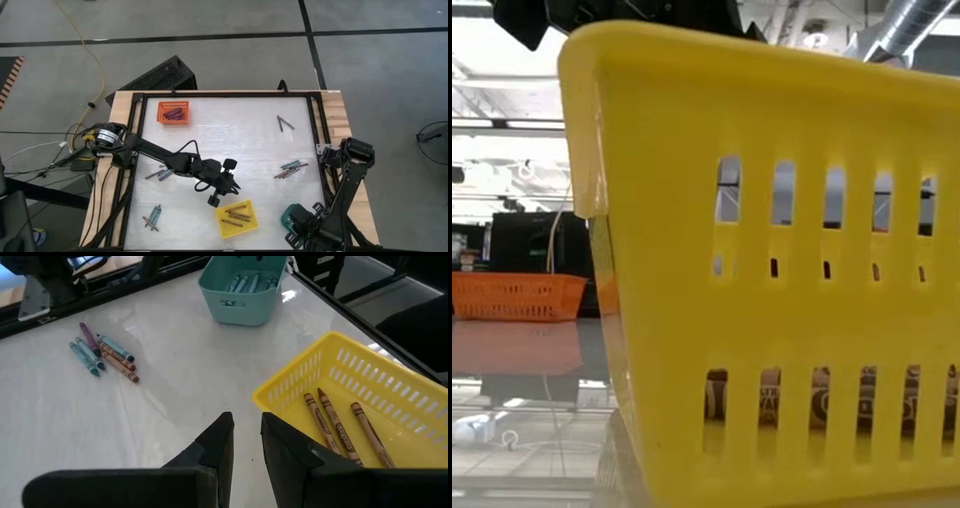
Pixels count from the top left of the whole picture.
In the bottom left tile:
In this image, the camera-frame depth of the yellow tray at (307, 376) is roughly 23.4cm.
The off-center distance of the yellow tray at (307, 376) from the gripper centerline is 7.4cm to the right.
